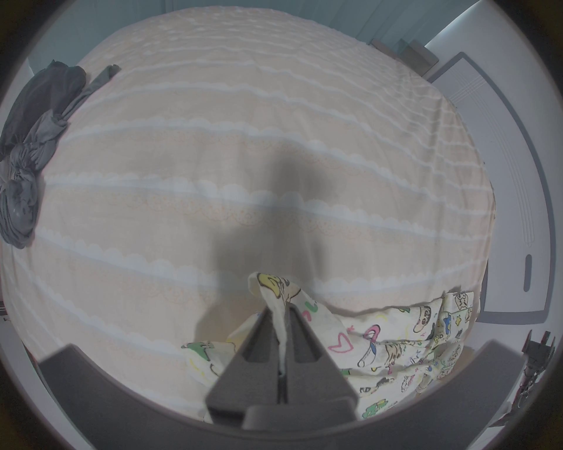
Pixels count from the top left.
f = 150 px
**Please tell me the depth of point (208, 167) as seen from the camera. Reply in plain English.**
Seen from the camera, point (208, 167) lies at a depth of 13.2 centimetres.

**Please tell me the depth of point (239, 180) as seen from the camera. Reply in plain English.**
Seen from the camera, point (239, 180) lies at a depth of 13.7 centimetres.

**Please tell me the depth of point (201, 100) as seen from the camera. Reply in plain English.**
Seen from the camera, point (201, 100) lies at a depth of 14.2 centimetres.

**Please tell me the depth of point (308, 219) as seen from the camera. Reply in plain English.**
Seen from the camera, point (308, 219) lies at a depth of 14.7 centimetres.

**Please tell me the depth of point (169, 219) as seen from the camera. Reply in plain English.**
Seen from the camera, point (169, 219) lies at a depth of 11.6 centimetres.

